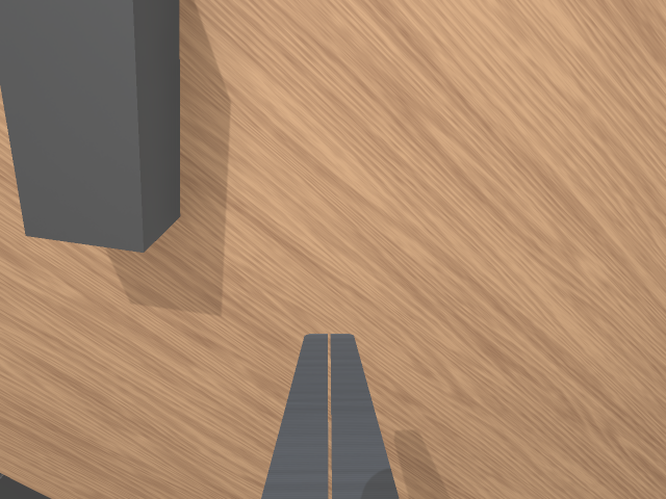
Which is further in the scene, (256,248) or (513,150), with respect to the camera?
(256,248)

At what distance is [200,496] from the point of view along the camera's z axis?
295mm

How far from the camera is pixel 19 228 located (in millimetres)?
214

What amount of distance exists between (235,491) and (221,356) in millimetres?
114

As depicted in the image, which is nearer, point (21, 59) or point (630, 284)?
point (21, 59)

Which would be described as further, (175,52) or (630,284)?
(630,284)

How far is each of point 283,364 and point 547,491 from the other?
7.78 inches

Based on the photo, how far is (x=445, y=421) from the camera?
0.26 m

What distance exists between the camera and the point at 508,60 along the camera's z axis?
0.578ft

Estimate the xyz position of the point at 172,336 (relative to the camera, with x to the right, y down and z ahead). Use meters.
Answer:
(-0.089, 0.048, 0.239)

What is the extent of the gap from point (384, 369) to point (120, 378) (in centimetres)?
15.5

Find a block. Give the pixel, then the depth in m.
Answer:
(94, 117), 0.150 m

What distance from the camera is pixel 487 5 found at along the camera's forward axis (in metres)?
0.17

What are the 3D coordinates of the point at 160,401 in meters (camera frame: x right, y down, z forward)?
(-0.104, 0.092, 0.260)

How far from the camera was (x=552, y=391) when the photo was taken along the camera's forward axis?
248 millimetres

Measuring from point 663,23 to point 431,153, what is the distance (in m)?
0.10

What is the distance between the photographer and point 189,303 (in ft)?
0.75

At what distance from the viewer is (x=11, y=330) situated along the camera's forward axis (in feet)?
0.79
